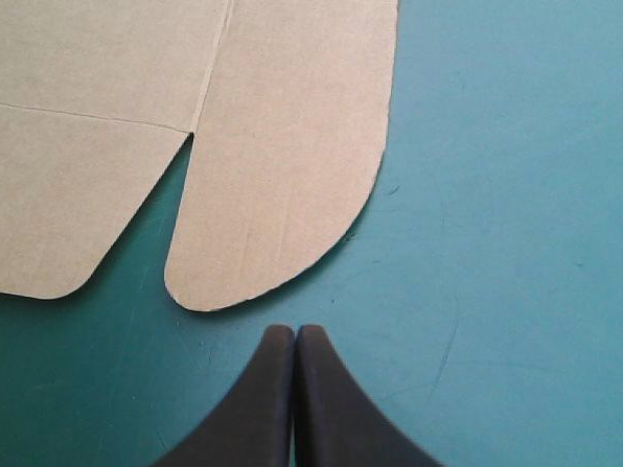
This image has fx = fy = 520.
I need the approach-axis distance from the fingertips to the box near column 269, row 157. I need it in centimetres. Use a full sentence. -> Along the gripper's pointing direction, the box near column 269, row 157 lies ahead of the fingertips by 15.4 cm.
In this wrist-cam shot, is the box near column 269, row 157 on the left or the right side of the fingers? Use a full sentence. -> To grasp the box near column 269, row 157, the jaws have to slide left.
